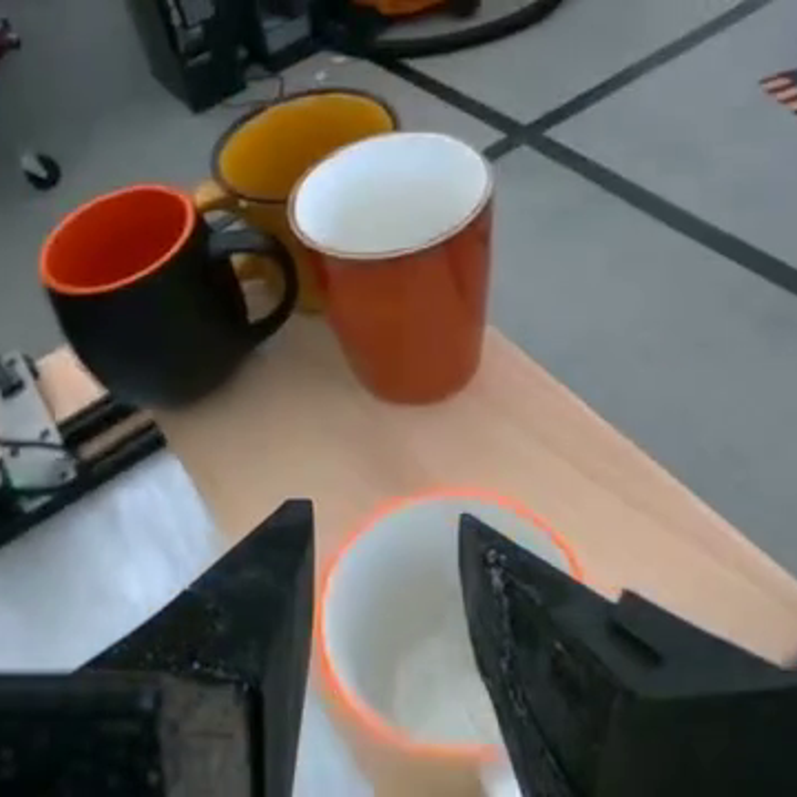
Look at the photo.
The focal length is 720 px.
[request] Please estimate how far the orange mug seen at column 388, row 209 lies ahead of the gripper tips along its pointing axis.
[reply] I'd say 236 mm.
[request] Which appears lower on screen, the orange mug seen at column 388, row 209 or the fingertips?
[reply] In the camera image, the fingertips appear lower than the orange mug seen at column 388, row 209.
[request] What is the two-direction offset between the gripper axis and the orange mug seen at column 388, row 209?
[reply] It's 26 mm to the right and 24 mm up.
